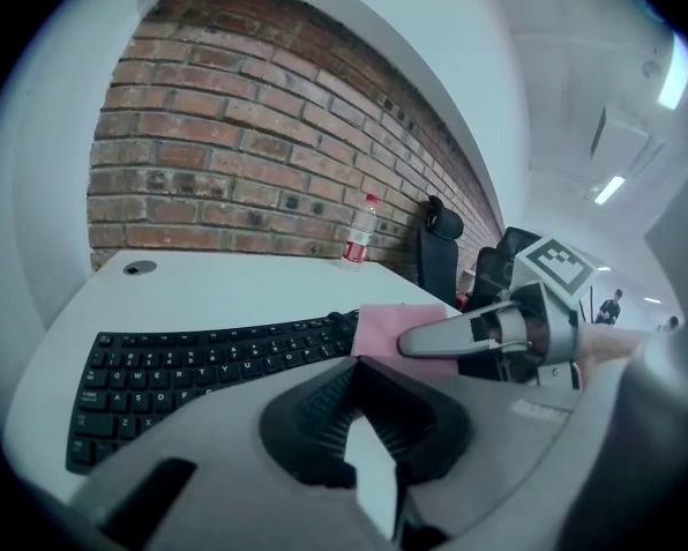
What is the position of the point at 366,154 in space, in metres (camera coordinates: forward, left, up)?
(0.478, -0.067, 0.380)

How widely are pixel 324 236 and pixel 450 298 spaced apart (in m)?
0.67

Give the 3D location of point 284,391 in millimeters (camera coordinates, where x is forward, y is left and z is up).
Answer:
(68, 27, -52)

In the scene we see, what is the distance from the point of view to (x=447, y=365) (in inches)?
5.08

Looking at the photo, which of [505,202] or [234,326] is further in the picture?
[505,202]

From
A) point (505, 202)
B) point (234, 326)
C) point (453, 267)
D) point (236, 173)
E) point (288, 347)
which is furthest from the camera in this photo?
point (505, 202)

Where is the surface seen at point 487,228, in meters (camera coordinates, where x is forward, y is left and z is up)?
(1.523, -1.557, 0.518)

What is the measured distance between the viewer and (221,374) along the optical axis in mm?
116

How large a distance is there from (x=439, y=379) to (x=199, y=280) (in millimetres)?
357

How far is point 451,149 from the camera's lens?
685 millimetres

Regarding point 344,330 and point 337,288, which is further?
point 337,288

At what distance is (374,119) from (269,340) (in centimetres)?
63.7

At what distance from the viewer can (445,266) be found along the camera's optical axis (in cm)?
71.9

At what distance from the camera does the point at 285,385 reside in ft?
0.24

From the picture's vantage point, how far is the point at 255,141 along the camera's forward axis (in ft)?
1.04

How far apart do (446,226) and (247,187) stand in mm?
745

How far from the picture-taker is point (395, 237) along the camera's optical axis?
2.351 ft

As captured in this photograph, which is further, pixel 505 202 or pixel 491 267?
pixel 505 202

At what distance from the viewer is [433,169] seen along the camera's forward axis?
67.3 centimetres

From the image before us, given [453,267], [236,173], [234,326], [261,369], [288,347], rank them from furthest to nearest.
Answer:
1. [453,267]
2. [236,173]
3. [234,326]
4. [288,347]
5. [261,369]

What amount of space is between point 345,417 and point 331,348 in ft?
0.31

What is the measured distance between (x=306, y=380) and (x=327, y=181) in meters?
0.49

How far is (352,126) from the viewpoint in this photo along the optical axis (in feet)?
1.35
